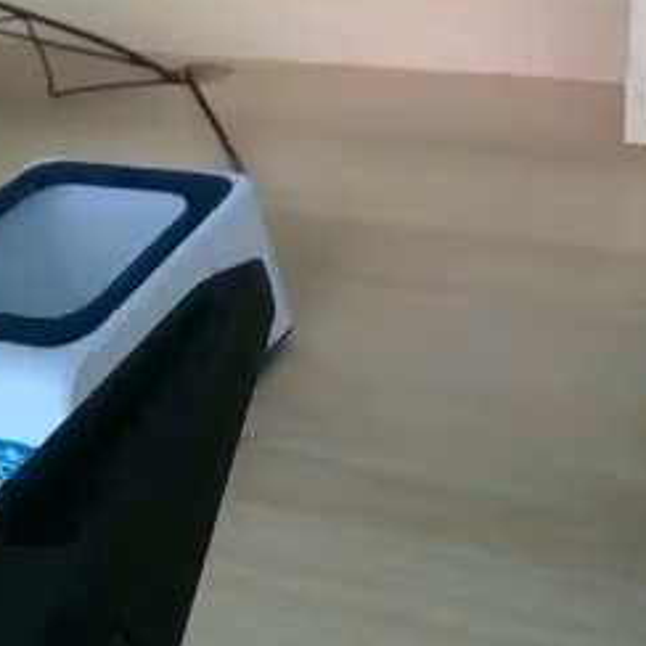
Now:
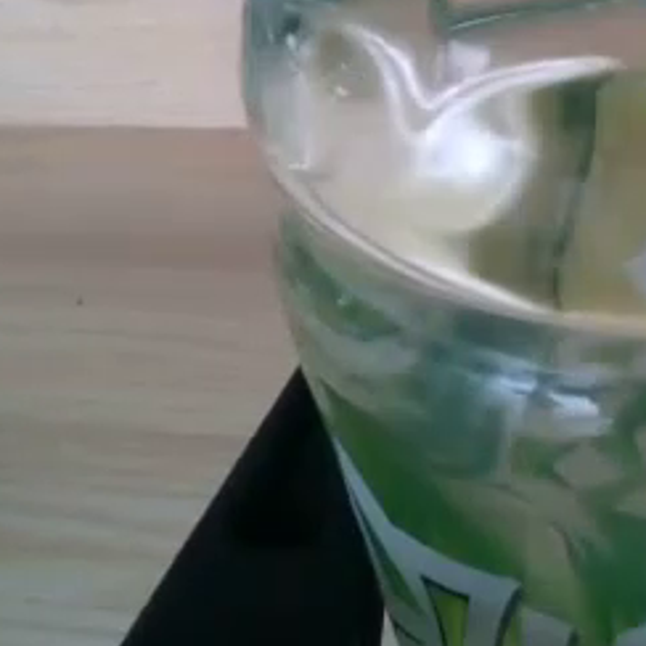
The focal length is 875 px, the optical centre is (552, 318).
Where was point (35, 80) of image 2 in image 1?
[354, 30]
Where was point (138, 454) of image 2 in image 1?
[482, 240]
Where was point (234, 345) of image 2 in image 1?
[531, 190]
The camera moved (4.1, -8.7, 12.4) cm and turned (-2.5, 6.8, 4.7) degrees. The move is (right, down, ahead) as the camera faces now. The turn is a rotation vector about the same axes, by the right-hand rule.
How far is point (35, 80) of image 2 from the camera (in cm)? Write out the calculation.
Match in image 1: (354, 30)
Lens distortion: small
Corrected for the turn = (354, 30) rotated by (2.5, -6.8, -4.7) degrees = (211, -2)
Parallax in x = 211 − 35 = 176 px
Pixels from centre = 211 − 552 = -341 px
Depth = (focal length × move right − pixels from centre × move ahead) / parallax = (875 × 4.1 − (-341) × 12.4) / 176 = (3587.5 − (-4228.4)) / 176 = 7815.9 / 176 = 44.4 cm
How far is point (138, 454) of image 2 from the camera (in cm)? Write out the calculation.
Match in image 1: (482, 240)
Lens distortion: small
Corrected for the turn = (482, 240) rotated by (2.5, -6.8, -4.7) degrees = (368, 210)
Parallax in y = 210 − 454 = -244 px
Pixels from centre = 210 − 318 = -108 px
Depth = (focal length × move down − pixels from centre × move ahead) / parallax = (875 × (-8.7) − (-108) × 12.4) / (-244) = (-7612.5 − (-1339.2)) / (-244) = -6273.3 / (-244) = 25.7 cm
